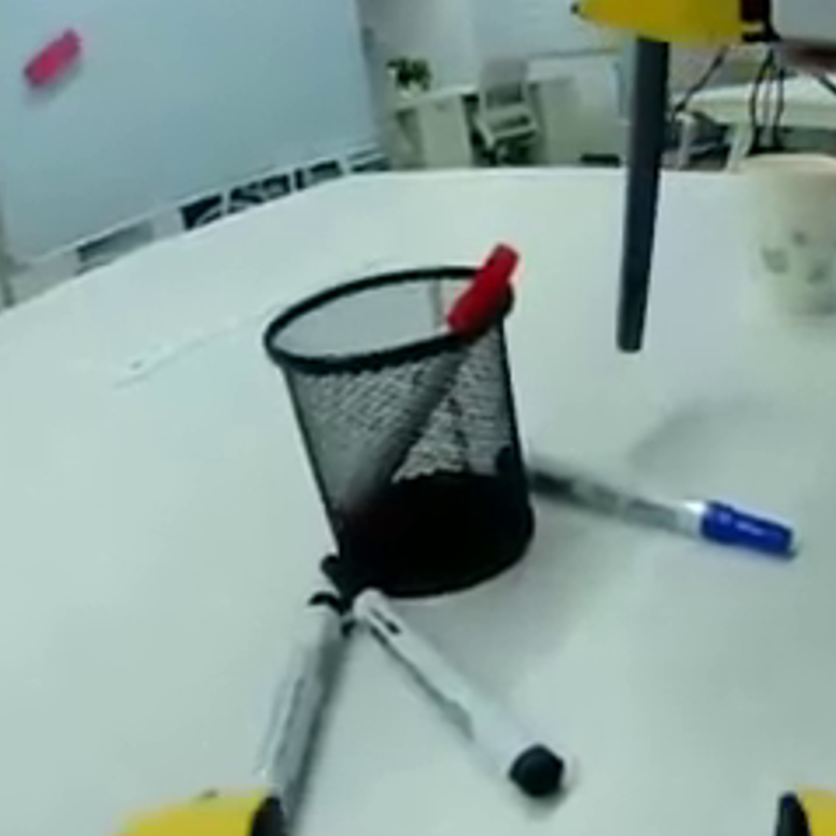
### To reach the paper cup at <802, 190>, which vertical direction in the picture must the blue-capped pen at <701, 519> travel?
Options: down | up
up

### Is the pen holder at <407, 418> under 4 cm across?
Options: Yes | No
No

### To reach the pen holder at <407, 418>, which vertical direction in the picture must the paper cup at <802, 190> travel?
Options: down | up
down

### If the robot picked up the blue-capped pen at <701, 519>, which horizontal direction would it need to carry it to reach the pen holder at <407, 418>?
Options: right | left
left

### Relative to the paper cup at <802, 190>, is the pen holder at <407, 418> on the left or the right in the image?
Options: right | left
left

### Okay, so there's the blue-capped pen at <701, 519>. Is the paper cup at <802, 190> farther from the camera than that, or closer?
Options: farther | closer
farther

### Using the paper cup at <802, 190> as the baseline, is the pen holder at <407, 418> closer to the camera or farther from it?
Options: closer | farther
closer

